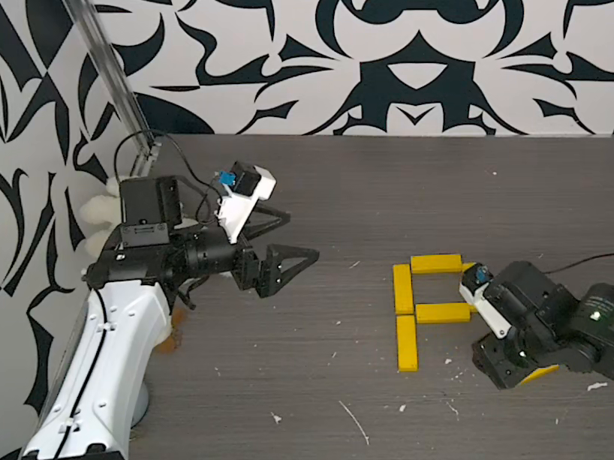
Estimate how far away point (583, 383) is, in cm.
89.2
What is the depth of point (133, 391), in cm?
49.6
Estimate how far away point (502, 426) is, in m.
0.86
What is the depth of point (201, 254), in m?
0.67
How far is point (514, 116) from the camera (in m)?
1.23
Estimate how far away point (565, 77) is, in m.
1.16
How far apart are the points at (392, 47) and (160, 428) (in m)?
0.77
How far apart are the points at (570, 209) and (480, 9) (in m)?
0.44
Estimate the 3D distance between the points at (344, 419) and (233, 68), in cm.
69.4
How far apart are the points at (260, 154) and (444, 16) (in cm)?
48.5
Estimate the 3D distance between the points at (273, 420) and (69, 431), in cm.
47.1
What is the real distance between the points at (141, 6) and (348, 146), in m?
0.48
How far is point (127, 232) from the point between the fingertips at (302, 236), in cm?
22.0
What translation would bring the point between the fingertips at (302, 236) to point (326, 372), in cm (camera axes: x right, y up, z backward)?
1.4, -22.8, -14.7
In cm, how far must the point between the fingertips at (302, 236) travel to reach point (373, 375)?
28.9
